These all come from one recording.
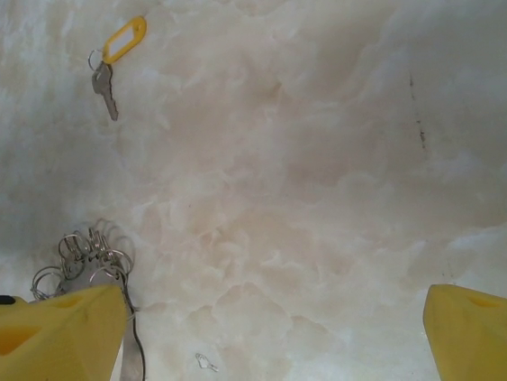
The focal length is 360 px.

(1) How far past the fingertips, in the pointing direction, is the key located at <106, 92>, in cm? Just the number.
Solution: 20.6
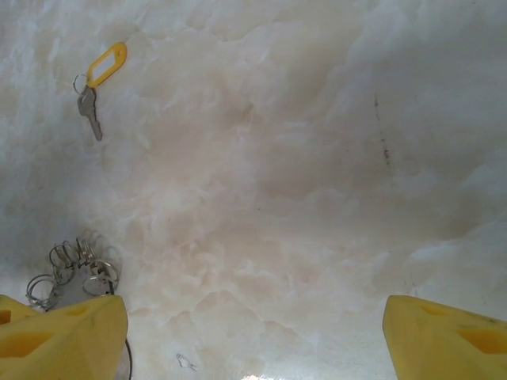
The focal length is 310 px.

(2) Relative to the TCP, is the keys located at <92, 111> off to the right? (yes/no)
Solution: no
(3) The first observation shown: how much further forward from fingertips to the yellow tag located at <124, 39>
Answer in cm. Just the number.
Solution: 21.8
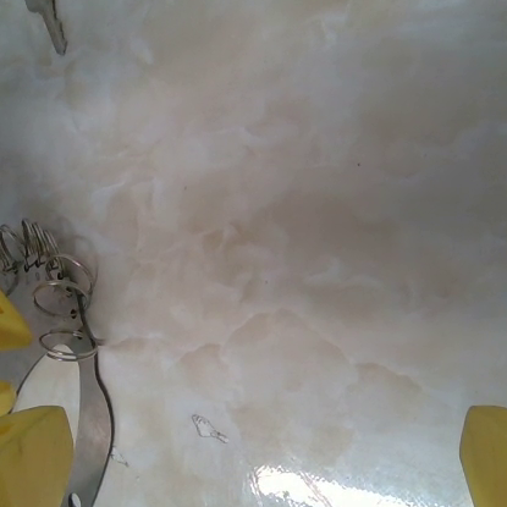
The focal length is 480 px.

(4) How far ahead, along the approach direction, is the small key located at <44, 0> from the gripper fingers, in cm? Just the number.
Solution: 19.3
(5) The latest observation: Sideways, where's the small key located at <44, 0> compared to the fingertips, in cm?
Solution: 10.7 left
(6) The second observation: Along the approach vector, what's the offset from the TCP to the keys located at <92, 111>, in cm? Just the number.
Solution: 19.7
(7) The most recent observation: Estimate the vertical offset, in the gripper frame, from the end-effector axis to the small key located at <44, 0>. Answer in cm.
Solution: 8.0 up
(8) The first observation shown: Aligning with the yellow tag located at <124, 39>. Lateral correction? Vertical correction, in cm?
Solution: 11.3 left and 4.4 up
